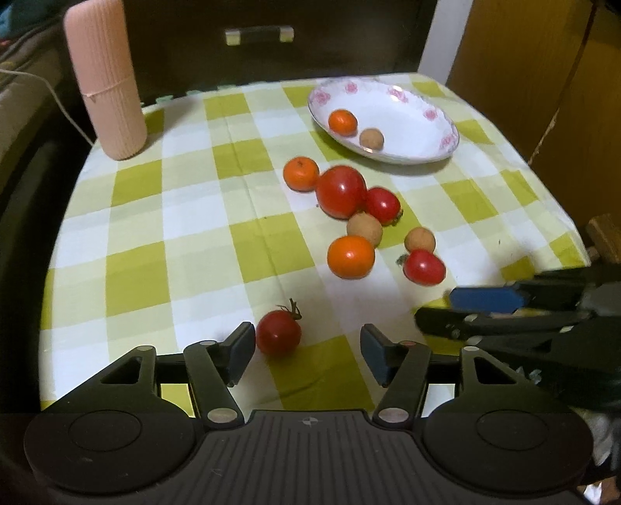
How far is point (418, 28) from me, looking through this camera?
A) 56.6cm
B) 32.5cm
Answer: B
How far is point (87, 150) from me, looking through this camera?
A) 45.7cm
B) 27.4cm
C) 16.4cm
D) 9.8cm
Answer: B
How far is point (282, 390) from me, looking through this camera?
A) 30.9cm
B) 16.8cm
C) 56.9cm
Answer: B
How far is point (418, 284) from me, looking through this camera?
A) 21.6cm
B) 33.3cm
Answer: A
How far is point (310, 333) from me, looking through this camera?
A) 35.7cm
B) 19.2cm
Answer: B
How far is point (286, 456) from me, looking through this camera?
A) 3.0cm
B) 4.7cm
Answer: B
